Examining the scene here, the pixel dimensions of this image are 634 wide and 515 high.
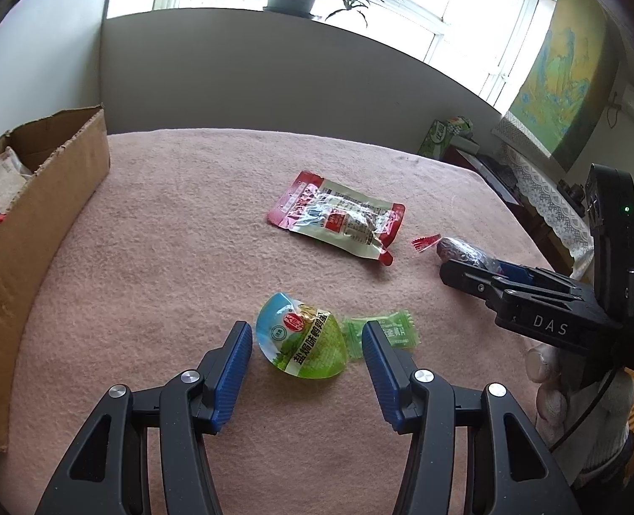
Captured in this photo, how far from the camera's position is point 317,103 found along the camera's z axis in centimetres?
66.9

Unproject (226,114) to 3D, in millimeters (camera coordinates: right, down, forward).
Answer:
(-249, -400, 609)

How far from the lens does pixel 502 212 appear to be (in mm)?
366

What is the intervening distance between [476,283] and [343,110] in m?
0.740

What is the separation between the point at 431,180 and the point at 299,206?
0.227 meters

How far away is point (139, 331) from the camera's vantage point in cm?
10.5

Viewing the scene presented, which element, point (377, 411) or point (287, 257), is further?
point (287, 257)

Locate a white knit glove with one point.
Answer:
(563, 399)

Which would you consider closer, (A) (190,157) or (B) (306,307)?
(B) (306,307)

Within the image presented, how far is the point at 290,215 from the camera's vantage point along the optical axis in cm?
19.4

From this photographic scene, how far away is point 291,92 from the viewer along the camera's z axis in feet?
2.033

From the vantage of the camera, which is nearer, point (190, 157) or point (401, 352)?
point (401, 352)

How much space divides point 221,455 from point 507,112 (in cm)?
139.2

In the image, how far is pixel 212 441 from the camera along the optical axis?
0.276ft

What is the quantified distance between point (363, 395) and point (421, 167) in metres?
0.338

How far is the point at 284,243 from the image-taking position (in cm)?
17.6

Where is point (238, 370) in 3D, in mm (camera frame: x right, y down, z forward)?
(-30, 44, 90)

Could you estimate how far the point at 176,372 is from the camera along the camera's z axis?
10.0cm
